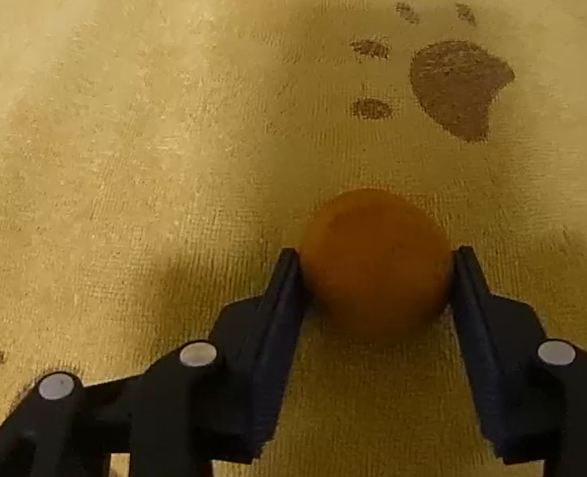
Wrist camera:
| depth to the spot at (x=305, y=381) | 12.2 cm |
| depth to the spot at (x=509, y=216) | 13.6 cm |
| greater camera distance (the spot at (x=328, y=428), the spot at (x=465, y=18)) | The spot at (x=465, y=18) |
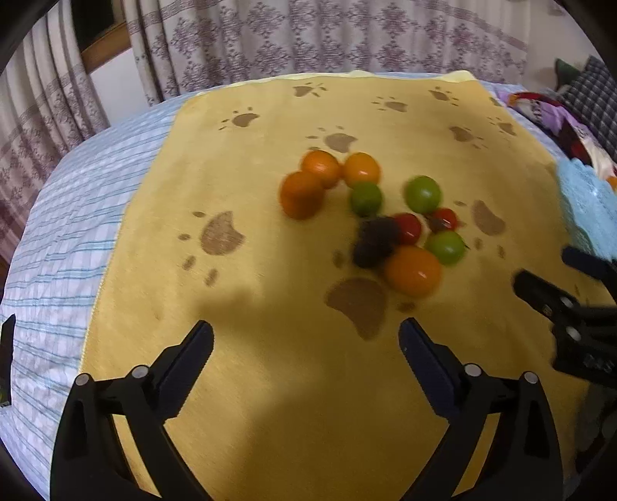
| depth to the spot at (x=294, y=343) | 14.1 cm |
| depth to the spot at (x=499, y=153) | 22.9 cm |
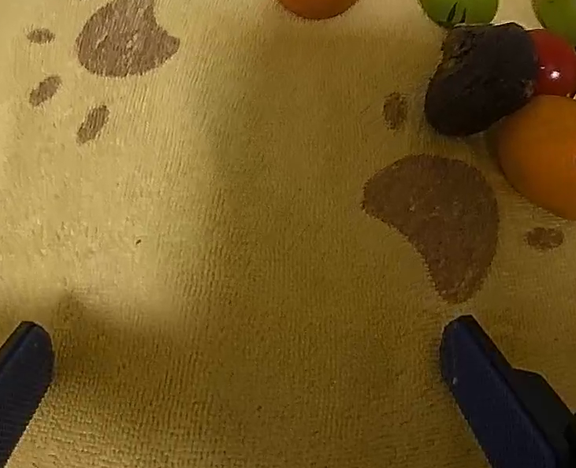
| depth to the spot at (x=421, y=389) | 11.3 cm |
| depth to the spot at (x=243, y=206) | 13.0 cm |
